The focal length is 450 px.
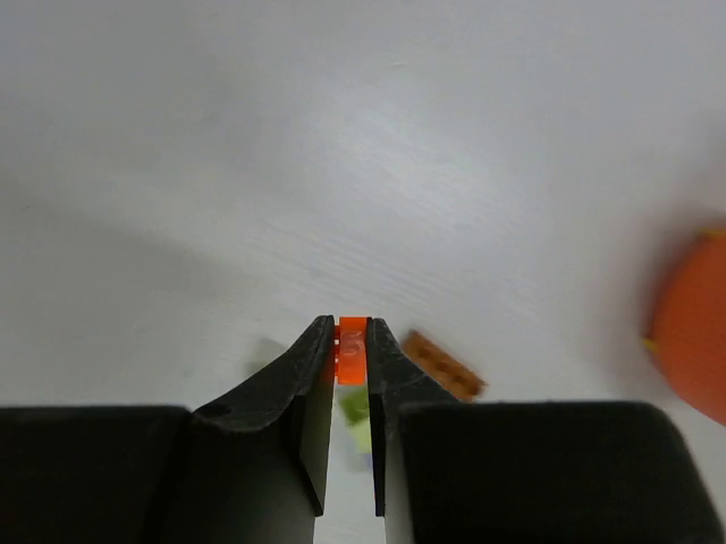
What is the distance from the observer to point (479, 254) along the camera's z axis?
280mm

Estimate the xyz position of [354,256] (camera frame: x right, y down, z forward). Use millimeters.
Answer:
(-7, -12, 255)

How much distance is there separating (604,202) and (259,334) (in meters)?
0.243

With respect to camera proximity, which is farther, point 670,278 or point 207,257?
point 670,278

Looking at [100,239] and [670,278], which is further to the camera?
[670,278]

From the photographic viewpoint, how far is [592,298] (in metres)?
0.317

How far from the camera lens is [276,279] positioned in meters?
0.244

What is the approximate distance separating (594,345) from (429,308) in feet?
0.470

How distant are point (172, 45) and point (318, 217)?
105 mm

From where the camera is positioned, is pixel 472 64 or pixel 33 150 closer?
pixel 33 150

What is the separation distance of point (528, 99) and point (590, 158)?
6.2 cm

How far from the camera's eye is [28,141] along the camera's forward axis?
19.6 centimetres

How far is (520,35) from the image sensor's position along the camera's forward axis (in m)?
0.254

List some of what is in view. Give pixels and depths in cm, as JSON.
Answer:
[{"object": "orange brick", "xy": [353, 359], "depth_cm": 13.2}]

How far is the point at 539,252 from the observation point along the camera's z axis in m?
0.294

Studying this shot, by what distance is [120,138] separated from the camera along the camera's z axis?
20.6 cm

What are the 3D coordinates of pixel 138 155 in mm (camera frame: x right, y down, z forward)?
(-108, -58, 210)

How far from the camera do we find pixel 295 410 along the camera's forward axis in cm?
7.4
